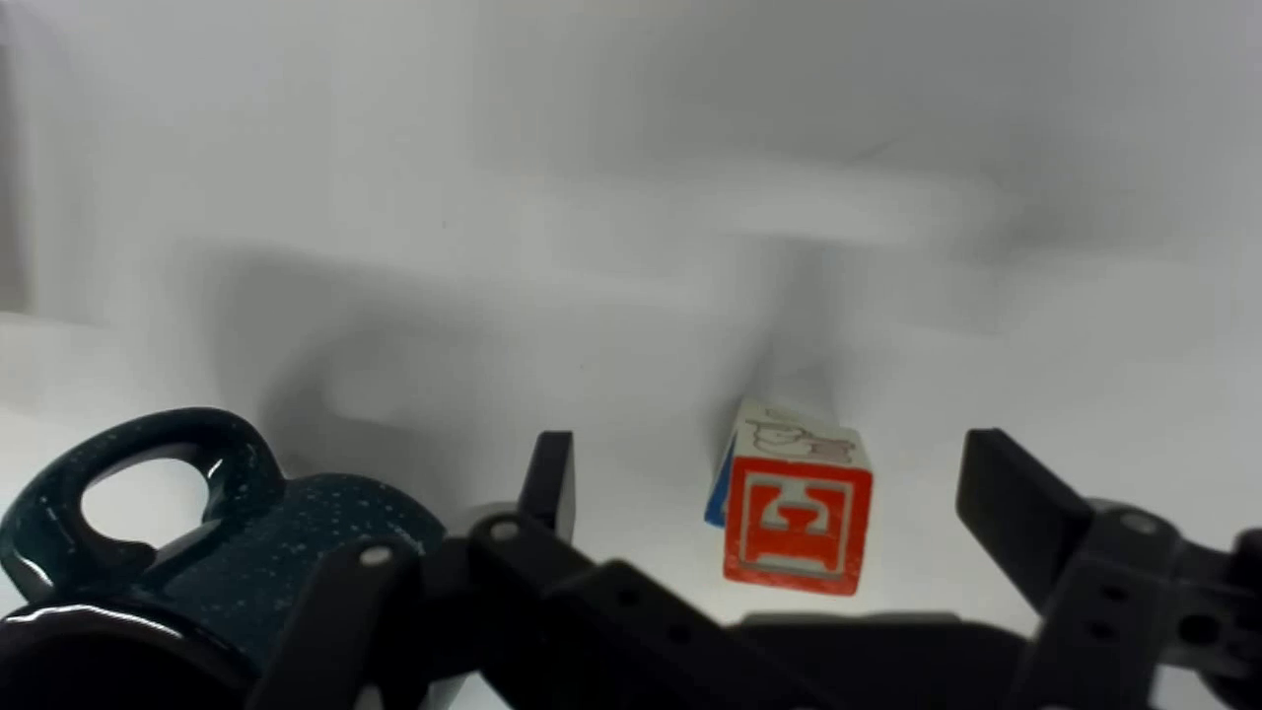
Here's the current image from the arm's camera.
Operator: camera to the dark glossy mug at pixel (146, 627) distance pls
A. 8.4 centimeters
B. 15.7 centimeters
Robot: B. 15.7 centimeters
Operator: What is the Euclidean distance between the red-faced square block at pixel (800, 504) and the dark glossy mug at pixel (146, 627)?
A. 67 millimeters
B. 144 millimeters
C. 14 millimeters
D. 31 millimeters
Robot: B. 144 millimeters
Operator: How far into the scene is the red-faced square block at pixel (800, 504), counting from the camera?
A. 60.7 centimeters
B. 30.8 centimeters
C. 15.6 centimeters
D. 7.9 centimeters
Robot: C. 15.6 centimeters
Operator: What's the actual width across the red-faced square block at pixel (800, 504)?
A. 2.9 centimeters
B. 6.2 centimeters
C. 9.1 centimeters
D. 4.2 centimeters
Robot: A. 2.9 centimeters
